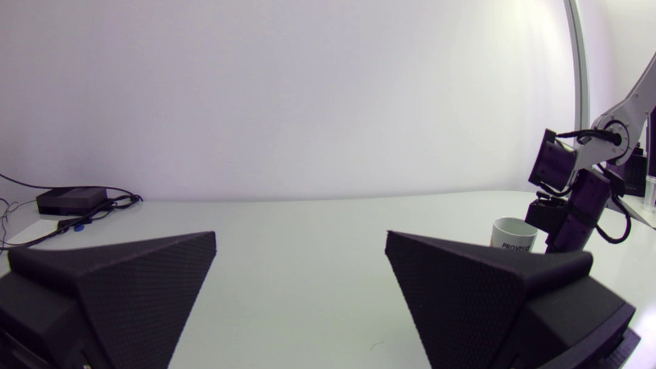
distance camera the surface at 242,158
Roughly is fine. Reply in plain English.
Somewhere near 30 inches.
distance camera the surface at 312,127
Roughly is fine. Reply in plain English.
Somewhere near 30 inches.
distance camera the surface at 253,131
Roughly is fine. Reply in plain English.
Somewhere near 29 inches.
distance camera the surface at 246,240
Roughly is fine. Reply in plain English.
Somewhere near 21 inches.
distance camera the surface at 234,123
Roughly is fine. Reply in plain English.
Somewhere near 29 inches.
